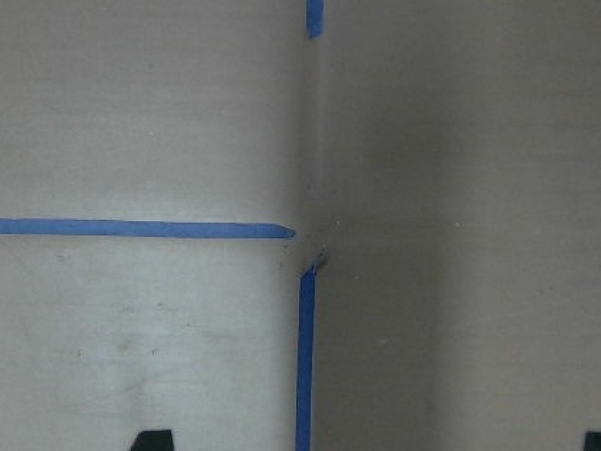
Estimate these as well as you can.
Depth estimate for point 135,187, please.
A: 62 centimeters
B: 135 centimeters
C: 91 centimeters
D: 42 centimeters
D
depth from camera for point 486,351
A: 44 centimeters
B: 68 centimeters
A
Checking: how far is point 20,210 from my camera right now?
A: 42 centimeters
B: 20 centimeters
A
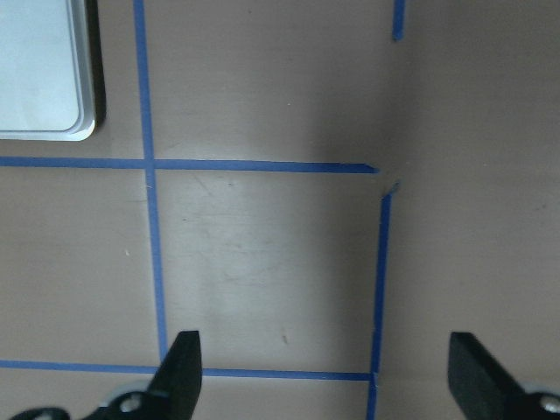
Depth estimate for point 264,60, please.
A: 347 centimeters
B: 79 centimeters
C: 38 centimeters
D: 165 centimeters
C
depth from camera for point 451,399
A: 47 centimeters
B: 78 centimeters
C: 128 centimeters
A
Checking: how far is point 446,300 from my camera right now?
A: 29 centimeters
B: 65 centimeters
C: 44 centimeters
C
